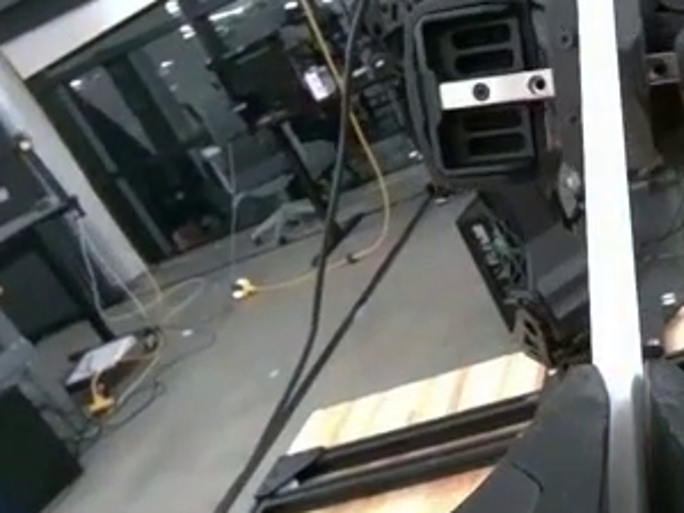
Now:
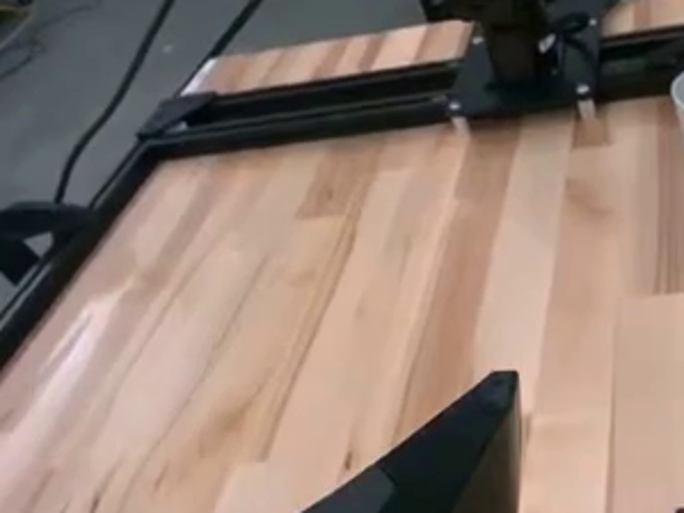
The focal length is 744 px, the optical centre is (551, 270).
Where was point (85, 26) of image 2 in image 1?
[200, 363]
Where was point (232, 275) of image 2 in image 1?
out of view
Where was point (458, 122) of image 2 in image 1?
hidden
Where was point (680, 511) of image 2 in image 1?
out of view
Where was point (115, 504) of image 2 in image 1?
out of view
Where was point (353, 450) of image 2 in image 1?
out of view
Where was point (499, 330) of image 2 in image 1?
out of view
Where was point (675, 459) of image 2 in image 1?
out of view
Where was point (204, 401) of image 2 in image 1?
out of view
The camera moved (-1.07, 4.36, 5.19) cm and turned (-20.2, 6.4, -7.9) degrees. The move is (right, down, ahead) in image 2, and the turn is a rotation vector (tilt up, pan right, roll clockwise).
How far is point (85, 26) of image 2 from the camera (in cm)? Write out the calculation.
In image 1: (200, 363)
Lens distortion: small
With the camera's turn undone = (200, 363) rotated by (20.2, -6.4, 7.9) degrees = (87, 34)
Parallax in y = 34 - 26 = 8 px, too small to triangulate
Estimated depth ≈ 373.8 cm
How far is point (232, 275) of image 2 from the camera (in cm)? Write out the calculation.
In image 1: out of view, so can't triangulate
Estimated depth ≈ 55.9 cm
